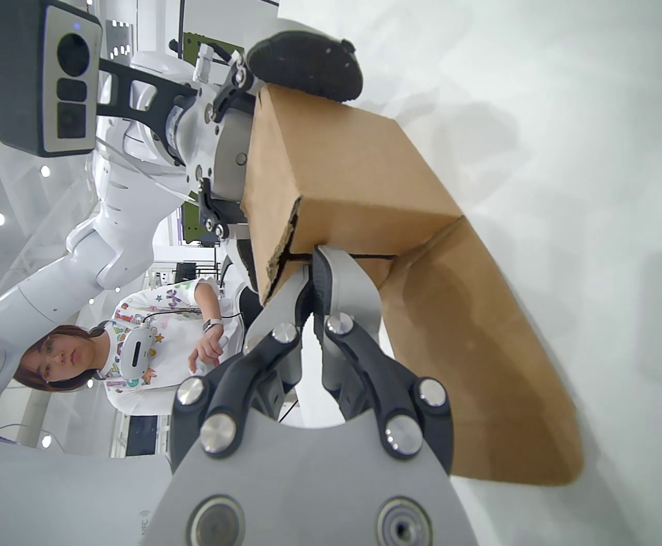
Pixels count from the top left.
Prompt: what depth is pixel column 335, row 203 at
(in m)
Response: Approx. 0.092m.

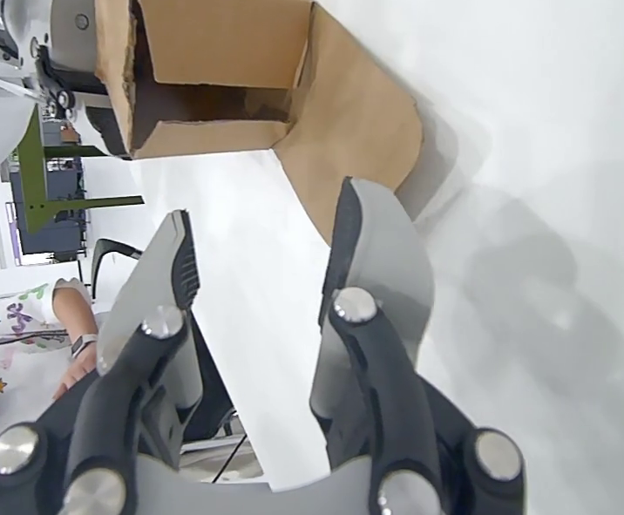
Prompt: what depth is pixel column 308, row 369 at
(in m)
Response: Approx. 0.238m.

